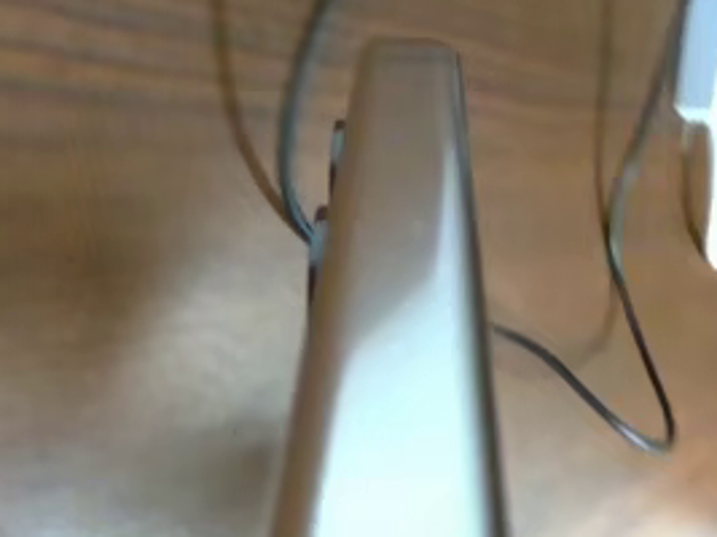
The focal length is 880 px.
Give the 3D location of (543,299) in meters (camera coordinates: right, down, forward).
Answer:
(0.090, 0.015, 0.421)

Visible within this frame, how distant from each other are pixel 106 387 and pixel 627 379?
0.33 m

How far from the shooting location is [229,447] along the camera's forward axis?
11.92 inches

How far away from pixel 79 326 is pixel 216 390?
56mm

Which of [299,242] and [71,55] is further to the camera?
[299,242]

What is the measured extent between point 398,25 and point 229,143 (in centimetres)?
8.4

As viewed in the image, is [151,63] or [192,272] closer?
[151,63]

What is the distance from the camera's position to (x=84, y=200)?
0.25 meters

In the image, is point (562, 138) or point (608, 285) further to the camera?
point (608, 285)

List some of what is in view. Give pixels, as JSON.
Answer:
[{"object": "phone", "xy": [388, 366]}]

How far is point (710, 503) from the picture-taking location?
0.63 metres

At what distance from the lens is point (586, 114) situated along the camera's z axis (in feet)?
1.36

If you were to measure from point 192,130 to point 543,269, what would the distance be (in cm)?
20.8

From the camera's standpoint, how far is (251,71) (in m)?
0.28

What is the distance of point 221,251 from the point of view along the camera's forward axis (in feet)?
0.93

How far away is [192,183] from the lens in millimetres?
271

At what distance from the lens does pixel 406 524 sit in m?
0.08

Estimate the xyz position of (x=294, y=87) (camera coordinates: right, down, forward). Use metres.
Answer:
(-0.021, -0.060, 0.289)
